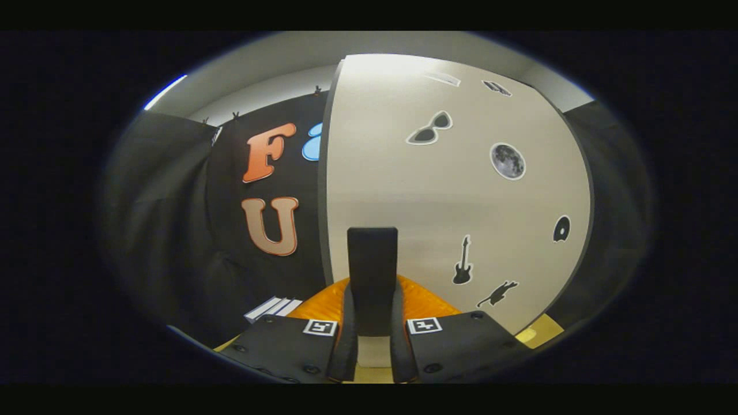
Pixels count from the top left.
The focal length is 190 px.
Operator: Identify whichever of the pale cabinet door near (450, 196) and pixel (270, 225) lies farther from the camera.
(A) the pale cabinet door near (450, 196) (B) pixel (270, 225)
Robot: (B)
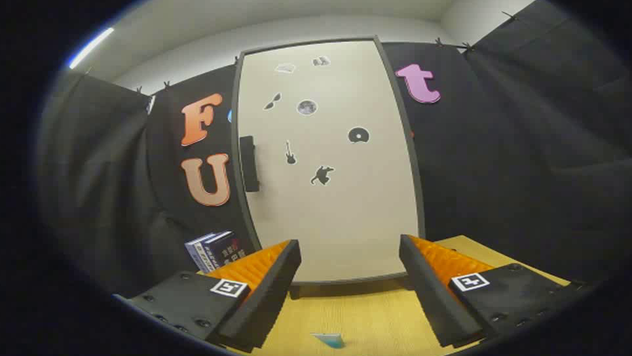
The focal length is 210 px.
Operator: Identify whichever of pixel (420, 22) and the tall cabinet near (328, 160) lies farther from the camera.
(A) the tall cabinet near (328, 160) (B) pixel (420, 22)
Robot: (B)
